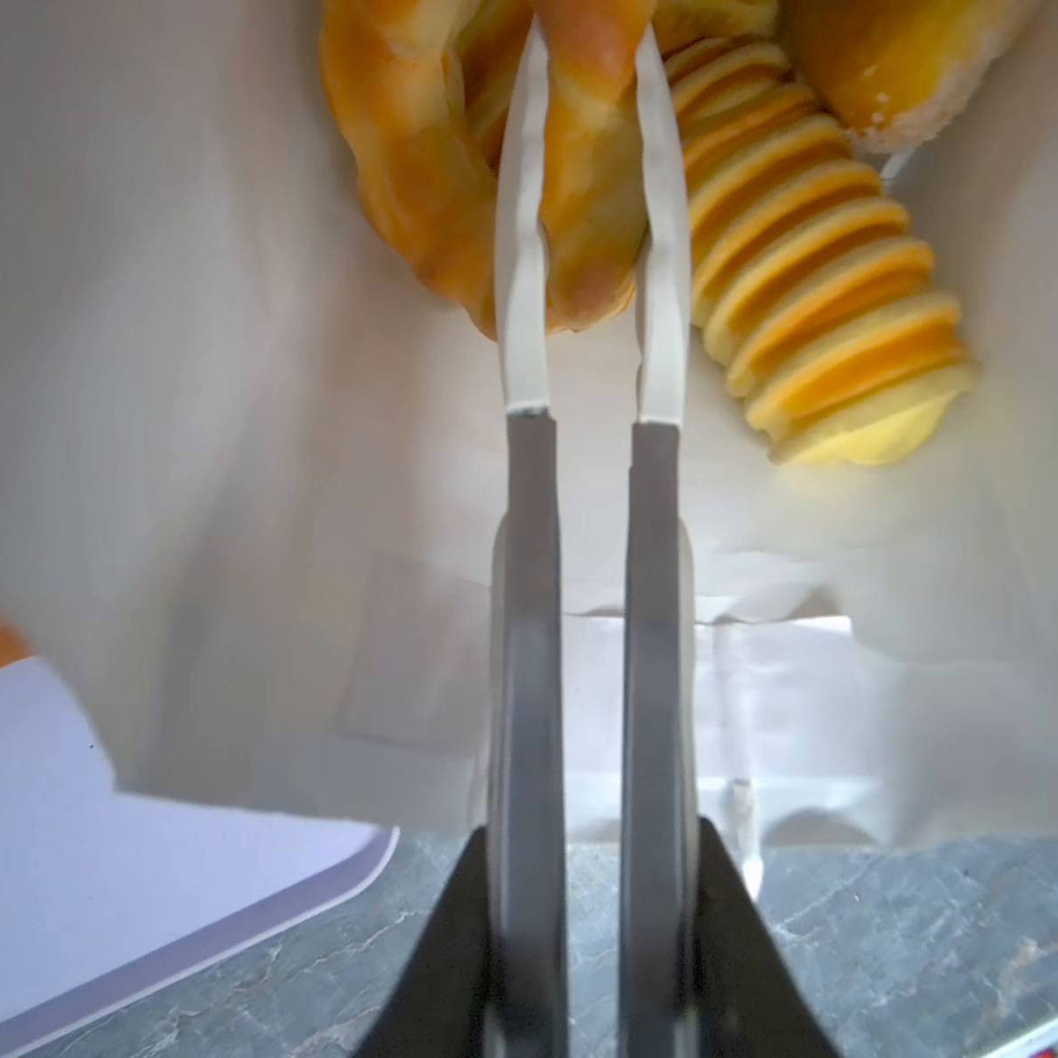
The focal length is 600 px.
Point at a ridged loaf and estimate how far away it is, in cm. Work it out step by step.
Pixel: (811, 285)
Opposite edges: (684, 49), (902, 456)
Apparent span = √((902 - 684)² + (456 - 49)²) = 462 px
Physical span ≈ 12.7 cm
Distance from the camera = focal length · physical span / apparent span = 600 · 12.7 / 462 = 16.5 cm
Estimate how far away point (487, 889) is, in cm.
8.0
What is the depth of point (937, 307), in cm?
15.5
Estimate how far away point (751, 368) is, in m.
0.173
